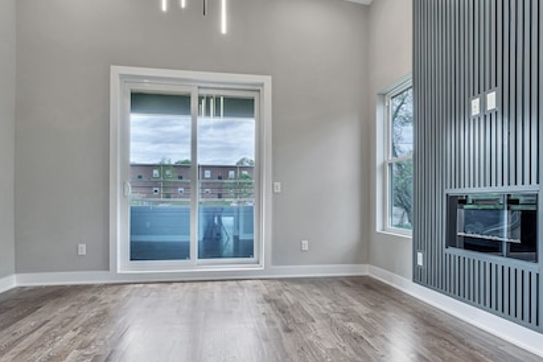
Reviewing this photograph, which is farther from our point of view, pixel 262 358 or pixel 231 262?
pixel 231 262

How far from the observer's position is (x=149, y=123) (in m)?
4.44

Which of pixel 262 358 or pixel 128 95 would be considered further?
pixel 128 95

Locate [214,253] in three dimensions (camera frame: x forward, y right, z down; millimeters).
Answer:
(4517, -692, 886)

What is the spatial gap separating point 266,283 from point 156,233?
1.42 m

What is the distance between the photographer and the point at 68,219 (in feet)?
13.2

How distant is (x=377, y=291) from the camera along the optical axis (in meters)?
3.71

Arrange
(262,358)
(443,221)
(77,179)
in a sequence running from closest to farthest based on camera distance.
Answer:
1. (262,358)
2. (443,221)
3. (77,179)

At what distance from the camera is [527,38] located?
2.38m

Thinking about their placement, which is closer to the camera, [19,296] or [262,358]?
[262,358]

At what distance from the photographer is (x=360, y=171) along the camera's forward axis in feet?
15.4

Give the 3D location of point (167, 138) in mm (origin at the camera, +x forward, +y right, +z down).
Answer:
(4459, -1224, -490)

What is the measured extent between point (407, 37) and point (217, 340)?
3392mm

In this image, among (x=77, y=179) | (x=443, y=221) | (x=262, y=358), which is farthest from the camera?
(x=77, y=179)

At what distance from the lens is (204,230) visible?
14.7ft

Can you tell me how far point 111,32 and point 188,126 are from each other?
4.16ft

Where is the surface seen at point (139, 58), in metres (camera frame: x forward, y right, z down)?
(4.31, -1.47, -1.35)

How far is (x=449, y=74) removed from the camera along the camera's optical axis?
314 cm

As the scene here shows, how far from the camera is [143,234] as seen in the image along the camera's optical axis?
434cm

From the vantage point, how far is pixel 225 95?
4.65 m

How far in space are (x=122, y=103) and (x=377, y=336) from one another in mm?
3603

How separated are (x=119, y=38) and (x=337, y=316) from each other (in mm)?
3699

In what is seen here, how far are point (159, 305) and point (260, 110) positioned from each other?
101 inches
